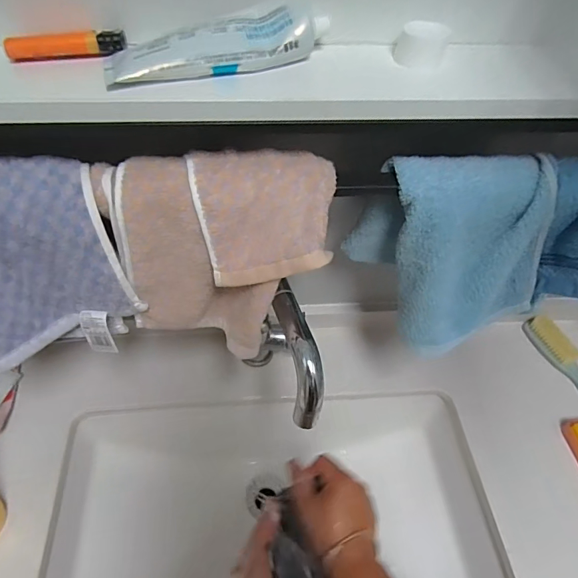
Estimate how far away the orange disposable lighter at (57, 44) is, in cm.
30.4
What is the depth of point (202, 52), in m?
0.283
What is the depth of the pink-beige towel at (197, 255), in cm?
37.2
